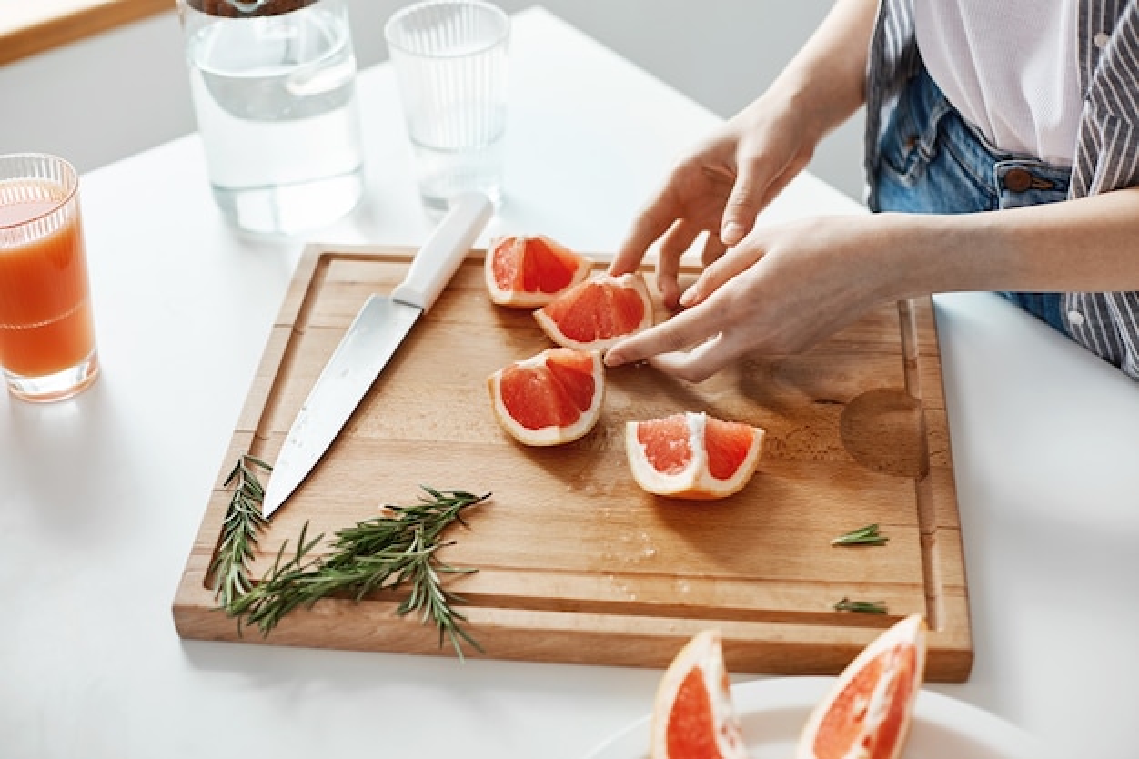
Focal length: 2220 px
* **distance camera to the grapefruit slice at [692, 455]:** 4.4 ft.
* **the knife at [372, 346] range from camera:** 4.8 ft.
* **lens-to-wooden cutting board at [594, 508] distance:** 4.4 ft.
